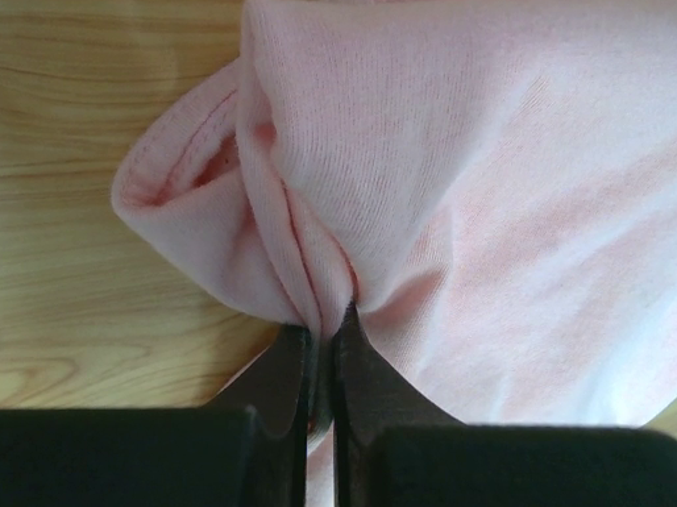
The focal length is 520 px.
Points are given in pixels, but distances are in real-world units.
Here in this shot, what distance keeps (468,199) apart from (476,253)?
0.070 feet

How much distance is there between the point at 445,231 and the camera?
13.1 centimetres

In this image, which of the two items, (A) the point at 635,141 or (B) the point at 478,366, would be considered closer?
(A) the point at 635,141

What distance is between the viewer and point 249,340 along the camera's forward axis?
0.153m

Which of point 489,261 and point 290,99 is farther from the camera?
point 489,261

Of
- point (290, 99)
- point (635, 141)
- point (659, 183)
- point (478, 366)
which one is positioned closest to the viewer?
point (290, 99)

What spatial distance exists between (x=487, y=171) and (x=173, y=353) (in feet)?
0.319

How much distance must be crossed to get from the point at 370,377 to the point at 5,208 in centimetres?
7.8

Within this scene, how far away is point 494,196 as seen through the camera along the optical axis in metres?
0.132

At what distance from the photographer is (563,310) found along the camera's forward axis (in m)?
0.181

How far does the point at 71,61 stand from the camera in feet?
0.287

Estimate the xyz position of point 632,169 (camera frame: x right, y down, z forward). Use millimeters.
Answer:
(84, -24, 146)

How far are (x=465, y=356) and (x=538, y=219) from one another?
0.175 feet

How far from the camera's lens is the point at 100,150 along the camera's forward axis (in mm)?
100

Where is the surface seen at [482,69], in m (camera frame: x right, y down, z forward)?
(0.026, -0.034, 0.094)

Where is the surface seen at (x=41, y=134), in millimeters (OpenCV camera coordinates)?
(-55, -22, 93)

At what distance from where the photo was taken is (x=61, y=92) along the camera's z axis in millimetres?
90

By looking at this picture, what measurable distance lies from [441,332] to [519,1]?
0.093 meters

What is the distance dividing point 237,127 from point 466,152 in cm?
4.5

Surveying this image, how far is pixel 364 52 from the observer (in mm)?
87

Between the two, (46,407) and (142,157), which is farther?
(46,407)

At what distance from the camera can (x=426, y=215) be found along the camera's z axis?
0.118 metres

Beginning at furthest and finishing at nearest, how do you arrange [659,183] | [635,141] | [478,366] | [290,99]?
[478,366] > [659,183] > [635,141] > [290,99]
